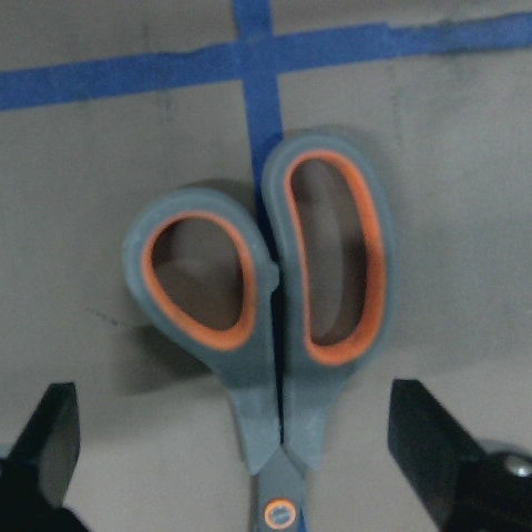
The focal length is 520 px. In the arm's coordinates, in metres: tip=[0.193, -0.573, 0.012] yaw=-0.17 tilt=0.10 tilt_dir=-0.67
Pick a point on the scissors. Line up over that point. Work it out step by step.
Scissors: at (282, 399)
Going straight down, the gripper lands at: (233, 388)
Offset right in the image ≈ 0.016 m
Offset up in the image ≈ -0.006 m
Image right, in the arm's axes = (cos(yaw), sin(yaw)) = (cos(-0.17), sin(-0.17)) = (0.986, -0.169)
Image up, in the arm's axes = (-sin(yaw), cos(yaw)) = (0.169, 0.986)
Move = offset right × image right + offset up × image up = 0.016 × (0.986, -0.169) + (-0.006) × (0.169, 0.986) = (0.015, -0.009) m
New position = tip + move = (0.193, -0.573) + (0.015, -0.009) = (0.208, -0.582) m
Length of the move = √(0.015² + (-0.009)²) = 0.017 m
Already lined up (within 0.02 m)? 0.017 < 0.02, so yes
